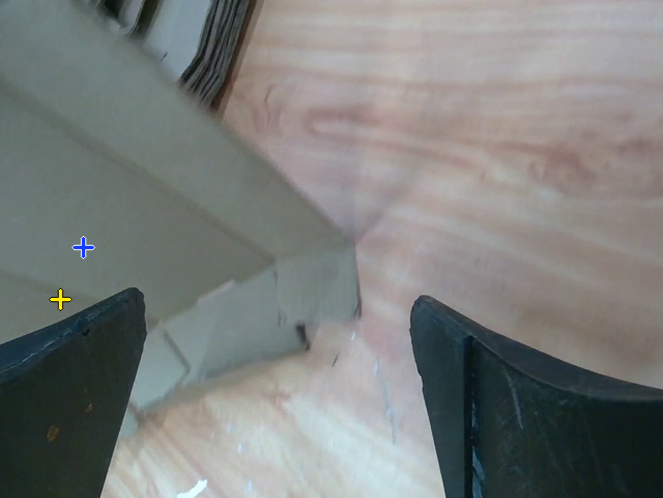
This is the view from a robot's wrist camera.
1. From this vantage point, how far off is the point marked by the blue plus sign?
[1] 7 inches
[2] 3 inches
1
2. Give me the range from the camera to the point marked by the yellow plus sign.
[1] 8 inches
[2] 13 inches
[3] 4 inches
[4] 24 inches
1
